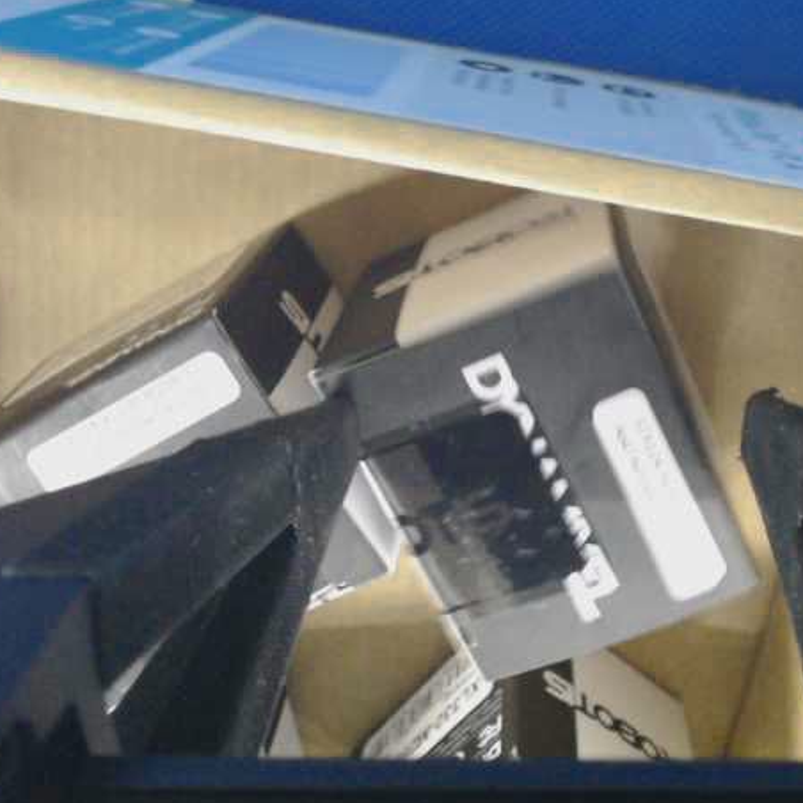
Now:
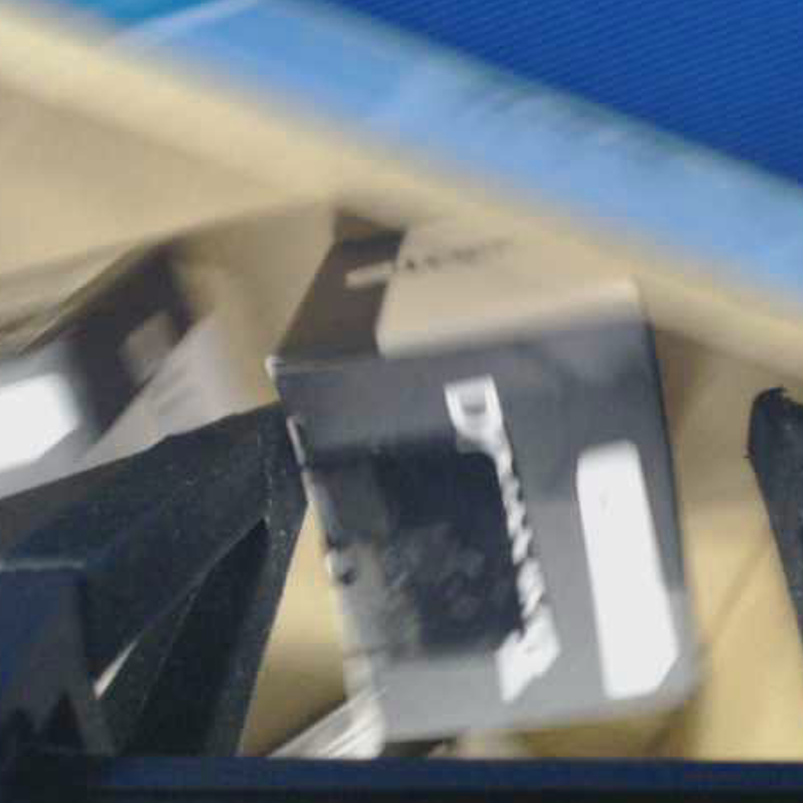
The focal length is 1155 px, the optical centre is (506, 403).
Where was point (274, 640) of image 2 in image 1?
[379, 604]
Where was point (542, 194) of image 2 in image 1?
[521, 145]
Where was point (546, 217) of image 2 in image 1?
[525, 163]
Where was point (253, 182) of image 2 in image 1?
[284, 192]
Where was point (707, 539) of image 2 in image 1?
hidden
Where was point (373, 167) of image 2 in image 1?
[371, 148]
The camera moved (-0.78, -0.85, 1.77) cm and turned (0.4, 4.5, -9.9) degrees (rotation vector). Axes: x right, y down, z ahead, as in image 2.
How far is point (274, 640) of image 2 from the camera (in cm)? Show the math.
Same point in image 1: (379, 604)
Lens distortion: small
Corrected for the turn = (379, 604) rotated by (-0.4, -4.5, 9.9) degrees = (252, 582)
Parallax in y = 582 - 640 = -58 px
Pixels from centre = 582 - 403 = 179 px
Depth = (focal length × move down - pixels from centre × move ahead) / parallax = (1155 × (-0.85) - 179 × 1.77) / (-58) = (-981.75 - 316.83) / (-58) = -1298.58 / (-58) = 22.4 cm
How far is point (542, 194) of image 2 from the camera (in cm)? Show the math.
Same point in image 1: (521, 145)
Lens distortion: small
Corrected for the turn = (521, 145) rotated by (-0.4, -4.5, 9.9) degrees = (474, 152)
Parallax in x = 474 - 542 = -68 px
Pixels from centre = 474 - 506 = -32 px
Depth = (focal length × move right - pixels from centre × move ahead) / parallax = (1155 × (-0.78) - (-32) × 1.77) / (-68) = (-900.9 - (-56.64)) / (-68) = -844.26 / (-68) = 12.4 cm
